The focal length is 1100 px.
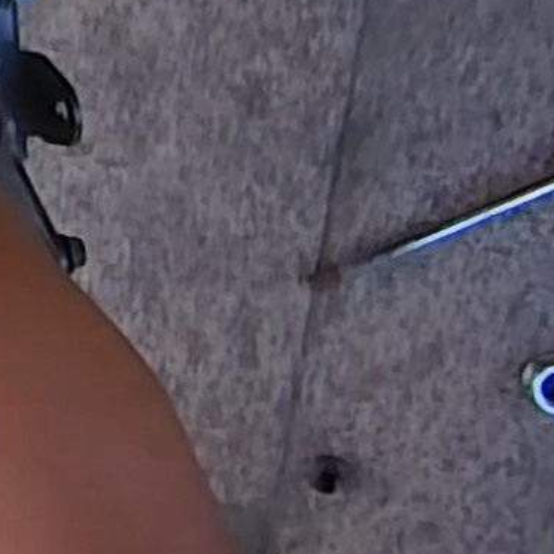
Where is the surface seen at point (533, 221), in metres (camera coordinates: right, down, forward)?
(0.118, -0.026, 0.509)

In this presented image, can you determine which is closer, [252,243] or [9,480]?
[9,480]

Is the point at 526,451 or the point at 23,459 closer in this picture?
the point at 23,459

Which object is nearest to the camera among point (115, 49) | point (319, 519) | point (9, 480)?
point (9, 480)

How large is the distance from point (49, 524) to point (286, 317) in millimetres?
352

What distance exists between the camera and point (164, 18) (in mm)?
484

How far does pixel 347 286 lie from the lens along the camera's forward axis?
0.513 m

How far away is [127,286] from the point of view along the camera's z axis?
50.9 cm

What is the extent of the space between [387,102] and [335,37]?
0.124 ft

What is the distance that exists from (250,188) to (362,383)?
0.350 feet

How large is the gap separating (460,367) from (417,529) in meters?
0.083

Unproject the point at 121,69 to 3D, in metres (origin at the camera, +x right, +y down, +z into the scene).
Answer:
(-0.070, -0.094, 0.488)

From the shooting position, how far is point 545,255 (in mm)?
511

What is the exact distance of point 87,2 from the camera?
48.2 cm

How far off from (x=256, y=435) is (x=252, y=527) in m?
0.046

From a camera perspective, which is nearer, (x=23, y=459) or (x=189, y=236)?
(x=23, y=459)

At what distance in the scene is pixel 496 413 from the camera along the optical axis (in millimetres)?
531

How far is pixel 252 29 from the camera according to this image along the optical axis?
19.09 inches

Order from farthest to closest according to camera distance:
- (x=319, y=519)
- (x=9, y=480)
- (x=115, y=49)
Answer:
(x=319, y=519)
(x=115, y=49)
(x=9, y=480)

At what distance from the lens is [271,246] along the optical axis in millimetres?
508

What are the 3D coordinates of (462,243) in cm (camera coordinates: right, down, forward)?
(8.6, -1.6, 51.2)

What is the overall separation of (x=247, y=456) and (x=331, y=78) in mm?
182

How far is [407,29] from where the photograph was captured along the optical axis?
0.489 meters
